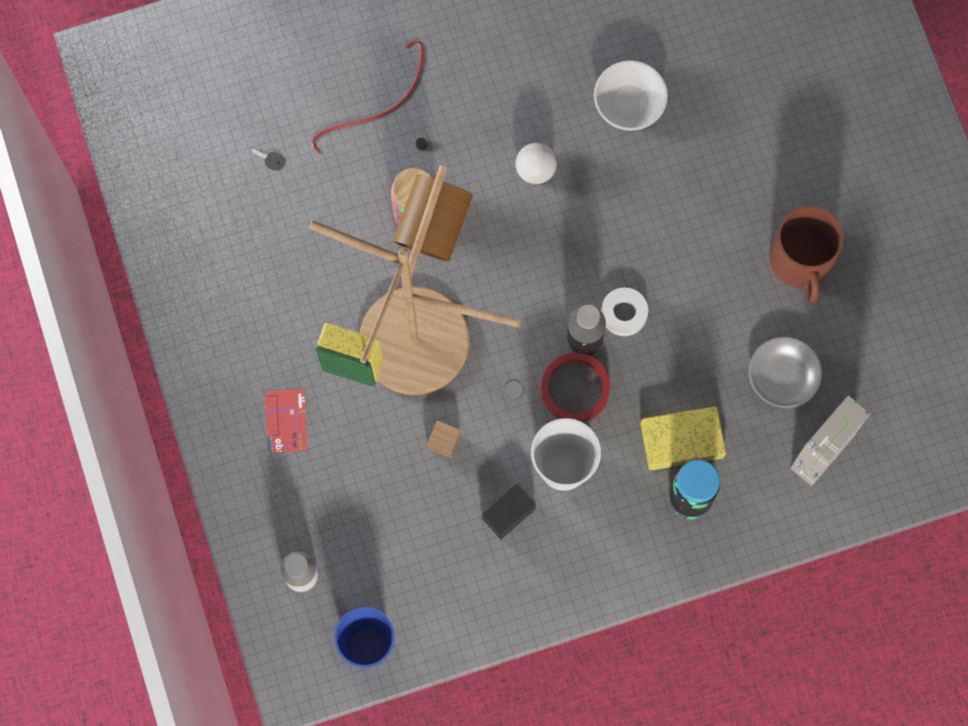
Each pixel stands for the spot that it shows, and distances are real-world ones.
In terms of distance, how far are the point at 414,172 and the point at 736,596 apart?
1031 millimetres

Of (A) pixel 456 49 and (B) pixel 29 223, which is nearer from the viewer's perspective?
(B) pixel 29 223

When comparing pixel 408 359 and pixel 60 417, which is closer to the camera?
pixel 408 359

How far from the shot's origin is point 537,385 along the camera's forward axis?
3.15 m

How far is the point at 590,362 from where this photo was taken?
10.296ft

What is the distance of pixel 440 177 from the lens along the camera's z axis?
2.86 m

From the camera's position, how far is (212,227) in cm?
321.1

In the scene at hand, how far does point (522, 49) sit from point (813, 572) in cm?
104.3

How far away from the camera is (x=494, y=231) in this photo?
320.9 centimetres

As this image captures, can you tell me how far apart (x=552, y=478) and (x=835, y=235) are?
20.05 inches

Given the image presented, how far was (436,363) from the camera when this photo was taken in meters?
3.15

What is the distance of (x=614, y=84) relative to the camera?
3.25 metres

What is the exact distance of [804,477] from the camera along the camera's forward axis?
3.11 metres

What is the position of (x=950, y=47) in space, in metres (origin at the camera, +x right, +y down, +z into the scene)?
(0.806, -0.545, 3.976)

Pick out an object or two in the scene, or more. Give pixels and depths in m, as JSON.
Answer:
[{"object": "bowl", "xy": [630, 95], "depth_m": 3.252}, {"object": "coin", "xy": [514, 389], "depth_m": 3.152}]

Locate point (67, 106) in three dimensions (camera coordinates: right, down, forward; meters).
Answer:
(-0.716, -0.440, 3.955)

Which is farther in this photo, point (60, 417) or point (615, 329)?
point (60, 417)

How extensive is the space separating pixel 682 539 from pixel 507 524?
240 mm
